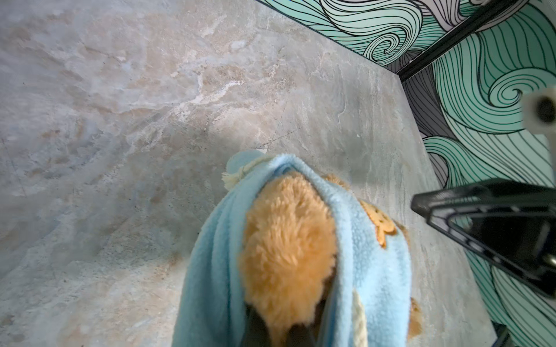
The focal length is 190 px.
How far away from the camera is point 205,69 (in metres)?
0.275

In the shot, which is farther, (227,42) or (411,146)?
(411,146)

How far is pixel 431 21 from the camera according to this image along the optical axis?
1.777 ft

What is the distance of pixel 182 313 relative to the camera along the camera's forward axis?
0.261 ft

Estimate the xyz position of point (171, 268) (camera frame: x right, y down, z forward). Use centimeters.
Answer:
(-9.8, 8.1, 18.7)

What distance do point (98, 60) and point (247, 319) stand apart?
0.932 feet

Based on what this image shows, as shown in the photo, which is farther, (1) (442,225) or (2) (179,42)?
(2) (179,42)

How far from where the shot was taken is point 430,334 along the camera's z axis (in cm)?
34.4

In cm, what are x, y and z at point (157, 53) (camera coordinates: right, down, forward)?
(-14.8, -14.8, 24.6)

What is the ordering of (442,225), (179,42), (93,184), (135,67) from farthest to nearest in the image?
(179,42), (135,67), (93,184), (442,225)

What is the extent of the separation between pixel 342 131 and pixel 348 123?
36mm

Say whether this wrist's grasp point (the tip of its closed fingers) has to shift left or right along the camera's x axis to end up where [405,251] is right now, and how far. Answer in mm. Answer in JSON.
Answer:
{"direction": "right", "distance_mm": 81}

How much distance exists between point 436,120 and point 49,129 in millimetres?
858

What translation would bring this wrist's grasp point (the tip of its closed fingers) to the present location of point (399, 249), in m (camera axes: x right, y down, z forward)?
(0.076, -0.011, 0.022)

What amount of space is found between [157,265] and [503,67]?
2.788ft

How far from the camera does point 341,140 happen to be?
38.3 centimetres

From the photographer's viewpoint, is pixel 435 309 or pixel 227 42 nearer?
pixel 227 42

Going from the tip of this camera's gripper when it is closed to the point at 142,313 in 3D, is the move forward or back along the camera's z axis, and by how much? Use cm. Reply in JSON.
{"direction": "forward", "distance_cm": 7.3}

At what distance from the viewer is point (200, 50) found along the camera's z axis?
0.920 ft

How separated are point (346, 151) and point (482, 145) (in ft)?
1.521

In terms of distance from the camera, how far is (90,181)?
177 mm

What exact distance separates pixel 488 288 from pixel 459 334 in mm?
245

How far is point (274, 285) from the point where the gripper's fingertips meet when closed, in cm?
2.8

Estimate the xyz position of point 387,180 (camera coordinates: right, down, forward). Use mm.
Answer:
(249, 3, 425)

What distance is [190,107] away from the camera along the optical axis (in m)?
0.247

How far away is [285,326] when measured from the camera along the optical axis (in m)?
0.065

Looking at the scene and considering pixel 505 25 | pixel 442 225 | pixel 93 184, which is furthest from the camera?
pixel 505 25
